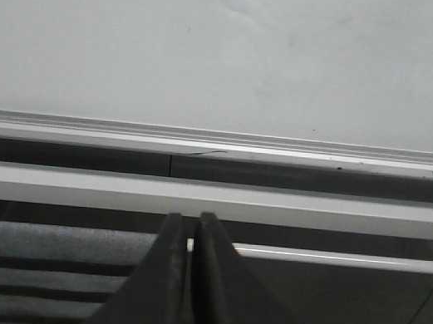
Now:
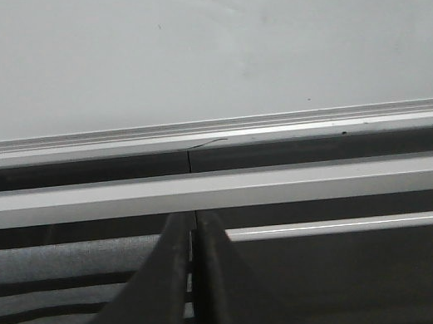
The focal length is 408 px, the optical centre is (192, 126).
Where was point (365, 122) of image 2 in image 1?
[361, 162]
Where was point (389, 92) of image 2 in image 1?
[389, 138]
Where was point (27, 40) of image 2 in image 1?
[53, 14]
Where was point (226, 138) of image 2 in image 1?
[226, 151]
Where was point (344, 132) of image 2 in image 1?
[339, 168]
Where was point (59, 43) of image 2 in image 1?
[85, 25]
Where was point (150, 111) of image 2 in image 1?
[157, 110]
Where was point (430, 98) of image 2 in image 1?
[425, 151]
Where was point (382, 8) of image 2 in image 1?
[403, 58]
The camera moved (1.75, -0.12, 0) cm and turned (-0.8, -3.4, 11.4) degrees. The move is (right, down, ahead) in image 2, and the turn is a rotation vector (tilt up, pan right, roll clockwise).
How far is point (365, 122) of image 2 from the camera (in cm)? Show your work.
Match in image 1: (361, 162)
Lens distortion: small
Corrected for the turn = (361, 162) rotated by (0.8, 3.4, -11.4) degrees = (393, 120)
Shift in x = 393 − 365 = 28 px
Pixels from centre = 393 − 192 = 201 px
Depth = (focal length × move right − pixels from centre × move ahead) ÷ shift = (408 × 1.75 − 201 × 0) ÷ 28 = (714 − 0) ÷ 28 = 714 ÷ 28 = 25.5 cm
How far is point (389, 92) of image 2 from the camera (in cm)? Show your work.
Match in image 1: (389, 138)
Lens distortion: small
Corrected for the turn = (389, 138) rotated by (0.8, 3.4, -11.4) degrees = (418, 90)
Shift in x = 418 − 389 = 29 px
Pixels from centre = 418 − 192 = 226 px
Depth = (focal length × move right − pixels from centre × move ahead) ÷ shift = (408 × 1.75 − 226 × 0) ÷ 29 = (714 − 0) ÷ 29 = 714 ÷ 29 = 24.6 cm
